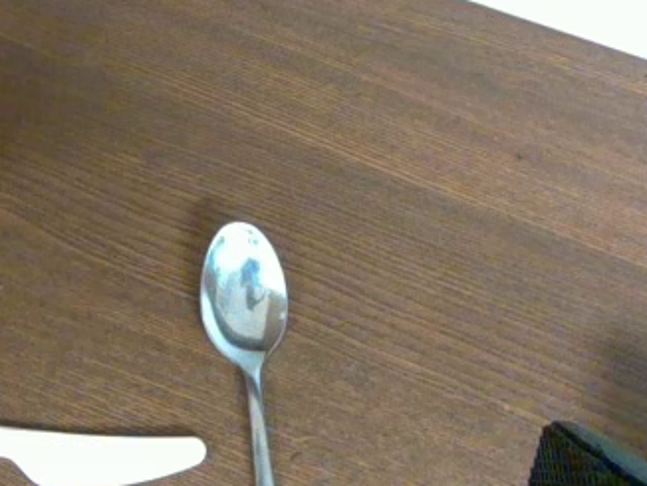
Please find the distance between the spoon @ <243, 274> and the gripper's fingertips. Roughly is fine. Answer: 201mm
State whether the white knife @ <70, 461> appears left or right of the gripper. Answer: left
what's the forward distance to the white knife from the fingertips along the tool axis
Roughly is fine. Answer: 134mm
